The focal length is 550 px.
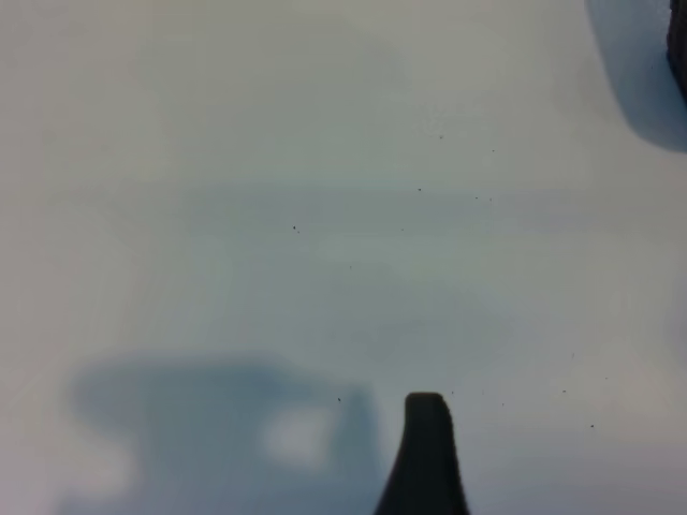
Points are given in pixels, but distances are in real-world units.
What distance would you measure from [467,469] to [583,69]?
0.924 ft

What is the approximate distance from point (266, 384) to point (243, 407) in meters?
0.017

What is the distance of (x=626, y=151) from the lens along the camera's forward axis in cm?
37.5

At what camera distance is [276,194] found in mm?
353

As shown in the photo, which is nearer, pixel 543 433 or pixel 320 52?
pixel 543 433

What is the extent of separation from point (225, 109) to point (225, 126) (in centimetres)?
1.2

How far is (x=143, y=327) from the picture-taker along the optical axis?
1.059ft

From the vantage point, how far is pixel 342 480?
11.84 inches

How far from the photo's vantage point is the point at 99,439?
30.3 cm

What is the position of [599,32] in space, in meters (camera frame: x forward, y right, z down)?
(0.406, 0.181, -0.153)

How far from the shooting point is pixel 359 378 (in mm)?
318

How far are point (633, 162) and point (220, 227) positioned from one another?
274mm

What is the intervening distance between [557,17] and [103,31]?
324mm

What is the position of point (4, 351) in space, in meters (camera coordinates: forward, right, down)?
(0.316, -0.195, 0.061)

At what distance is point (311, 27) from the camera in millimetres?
396

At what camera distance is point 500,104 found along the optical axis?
382 millimetres

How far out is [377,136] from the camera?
0.369m

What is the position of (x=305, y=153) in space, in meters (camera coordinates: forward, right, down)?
(0.363, -0.029, -0.059)

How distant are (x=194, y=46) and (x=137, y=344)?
8.14 inches
